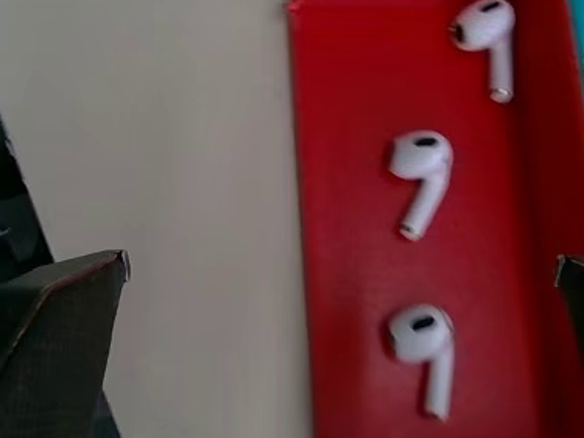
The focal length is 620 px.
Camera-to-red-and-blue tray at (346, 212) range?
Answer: 9.0 inches.
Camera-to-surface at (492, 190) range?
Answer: 9.4 inches.
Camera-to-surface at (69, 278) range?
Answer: 3.2 inches.
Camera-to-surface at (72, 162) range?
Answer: 8.8 inches.
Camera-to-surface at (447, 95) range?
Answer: 9.7 inches.
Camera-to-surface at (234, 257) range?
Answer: 8.8 inches.
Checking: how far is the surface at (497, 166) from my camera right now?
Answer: 9.5 inches.
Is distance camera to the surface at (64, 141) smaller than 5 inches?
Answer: No.
